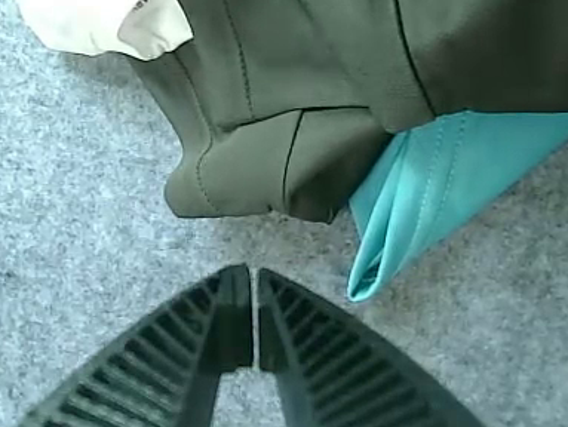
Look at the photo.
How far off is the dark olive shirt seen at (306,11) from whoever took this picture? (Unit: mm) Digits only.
180
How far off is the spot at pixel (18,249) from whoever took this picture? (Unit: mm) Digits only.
269
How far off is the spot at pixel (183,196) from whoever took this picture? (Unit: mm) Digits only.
215
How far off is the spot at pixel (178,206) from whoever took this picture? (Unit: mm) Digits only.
217
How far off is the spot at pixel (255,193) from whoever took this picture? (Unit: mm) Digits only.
200
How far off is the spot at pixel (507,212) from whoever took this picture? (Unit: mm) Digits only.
209
